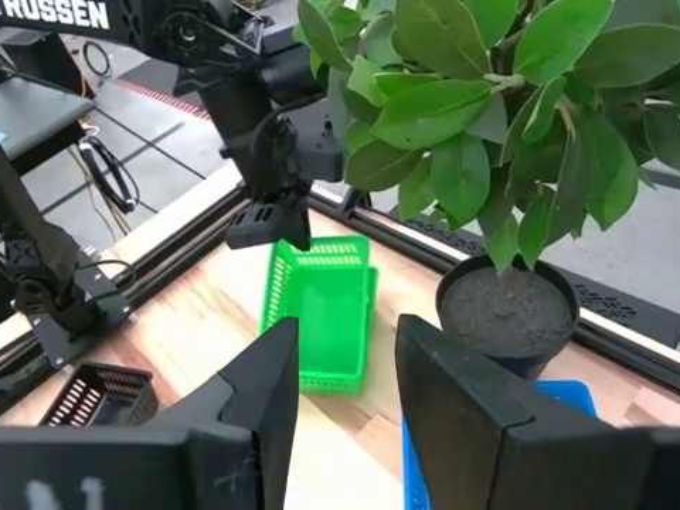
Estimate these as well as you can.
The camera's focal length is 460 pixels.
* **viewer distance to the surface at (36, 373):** 61.5 cm
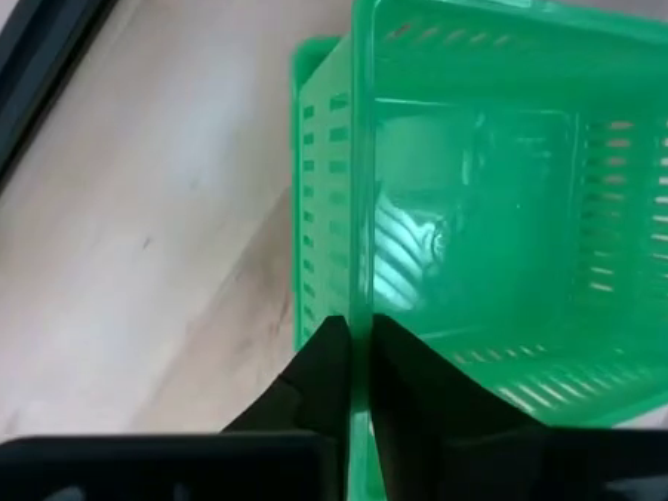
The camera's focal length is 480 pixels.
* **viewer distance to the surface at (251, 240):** 20.7 cm
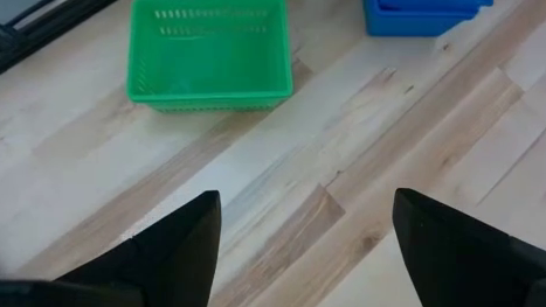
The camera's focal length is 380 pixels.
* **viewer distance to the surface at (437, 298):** 8.4 cm
